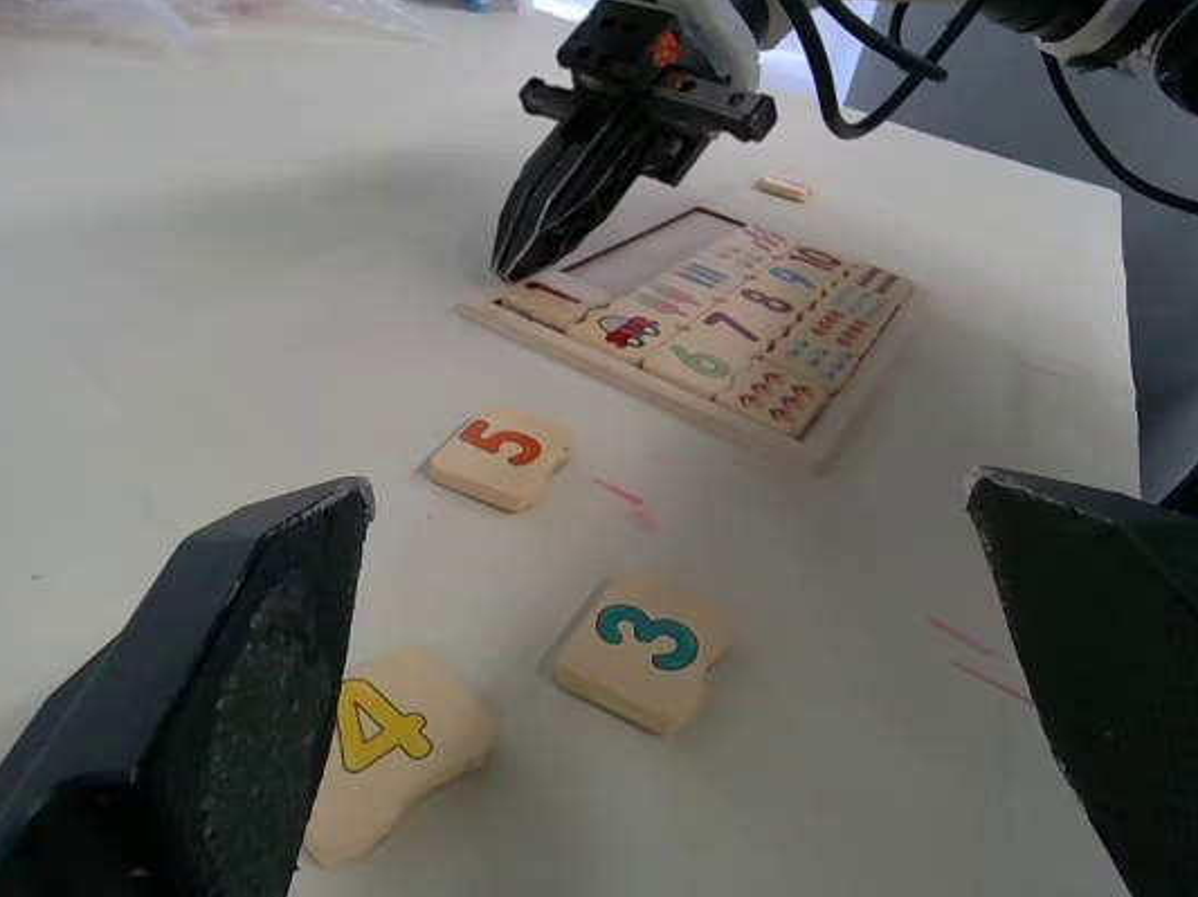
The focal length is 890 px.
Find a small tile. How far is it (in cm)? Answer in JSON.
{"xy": [637, 657], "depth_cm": 17.4}
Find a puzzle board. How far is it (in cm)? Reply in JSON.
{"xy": [760, 333], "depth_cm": 32.0}
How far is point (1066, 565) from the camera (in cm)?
8.2
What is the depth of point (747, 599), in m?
0.200
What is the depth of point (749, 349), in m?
0.306
